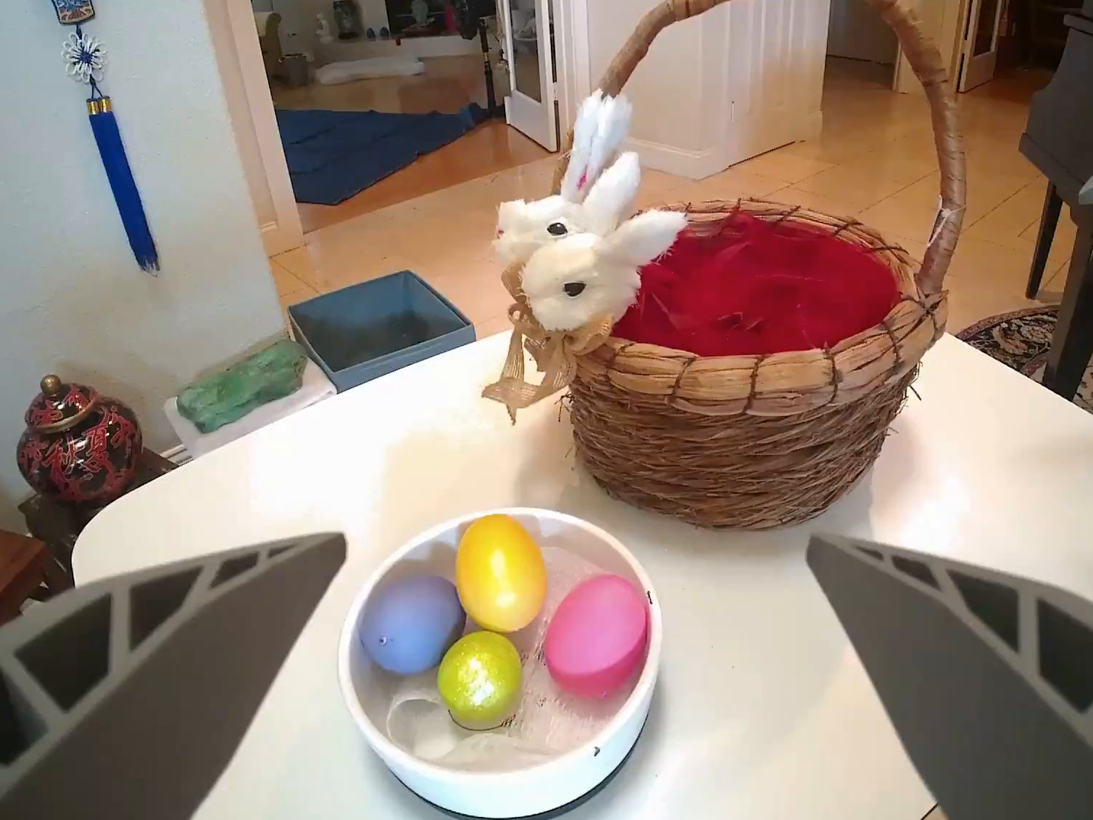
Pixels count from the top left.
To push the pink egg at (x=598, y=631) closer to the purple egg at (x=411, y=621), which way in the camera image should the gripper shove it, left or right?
Left.
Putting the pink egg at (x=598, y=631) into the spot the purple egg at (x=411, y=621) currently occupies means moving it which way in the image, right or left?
Left.
